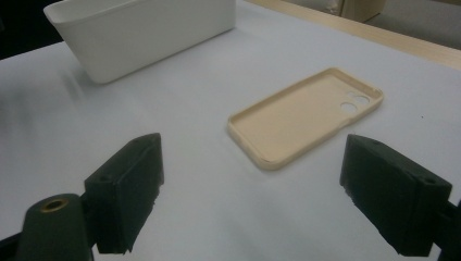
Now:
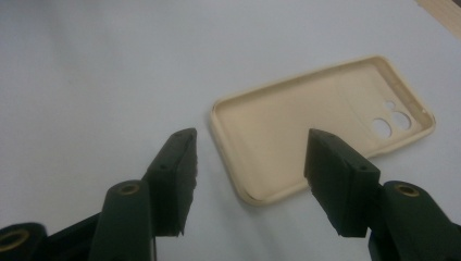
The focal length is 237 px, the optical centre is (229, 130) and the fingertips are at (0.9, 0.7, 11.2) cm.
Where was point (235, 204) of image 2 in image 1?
[258, 171]
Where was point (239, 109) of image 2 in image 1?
[247, 119]
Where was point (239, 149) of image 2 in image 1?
[253, 140]
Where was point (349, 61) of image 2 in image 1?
[312, 75]
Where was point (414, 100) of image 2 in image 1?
[366, 86]
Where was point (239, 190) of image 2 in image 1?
[258, 161]
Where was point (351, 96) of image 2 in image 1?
[321, 95]
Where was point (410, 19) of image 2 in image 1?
[348, 43]
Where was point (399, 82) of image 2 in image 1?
[352, 78]
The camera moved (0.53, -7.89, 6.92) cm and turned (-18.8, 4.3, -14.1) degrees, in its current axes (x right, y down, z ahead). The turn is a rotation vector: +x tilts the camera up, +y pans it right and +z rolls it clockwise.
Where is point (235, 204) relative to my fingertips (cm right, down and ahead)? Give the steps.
Same point in image 1: (258, 171)
Lens distortion: small
With the camera's turn undone = (258, 171) rotated by (18.8, -4.3, 14.1) degrees = (239, 97)
Shift in y = 97 - 204 = -107 px
Pixels from centre = 97 - 130 = -33 px
Depth = (focal length · move down - pixels from centre · move ahead) / shift = (237 · (-7.89) - (-33) · 6.92) / (-107) = (-1869.93 - (-228.36)) / (-107) = -1641.57 / (-107) = 15.3 cm
Right of the camera = (x - centre x) · depth / focal length = (235 - 229) · 15.3 / 237 = 0.4 cm
Down from the camera = (y - centre y) · depth / focal length = (204 - 130) · 15.3 / 237 = 4.8 cm
From the fingertips = (right, down, depth) - fingertips = (0.4, 4.8, 15.3) - (0.9, 0.7, 11.2) = (-0.5, 4.1, 4.1) cm
Between the fingers? no
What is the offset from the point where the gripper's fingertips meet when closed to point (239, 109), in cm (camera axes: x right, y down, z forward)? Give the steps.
Same point in image 1: (247, 119)
Lens distortion: small
With the camera's turn undone = (247, 119) rotated by (18.8, -4.3, 14.1) degrees = (242, 41)
Shift in y = 41 - 109 = -68 px
Pixels from centre = 41 - 130 = -89 px
Depth = (focal length · move down - pixels from centre · move ahead) / shift = (237 · (-7.89) - (-89) · 6.92) / (-68) = (-1869.93 - (-615.88)) / (-68) = -1254.05 / (-68) = 18.4 cm
Right of the camera = (x - centre x) · depth / focal length = (239 - 229) · 18.4 / 237 = 0.8 cm
Down from the camera = (y - centre y) · depth / focal length = (109 - 130) · 18.4 / 237 = -1.6 cm
From the fingertips = (right, down, depth) - fingertips = (0.8, -1.6, 18.4) - (0.9, 0.7, 11.2) = (-0.1, -2.3, 7.2) cm
Between the fingers? no
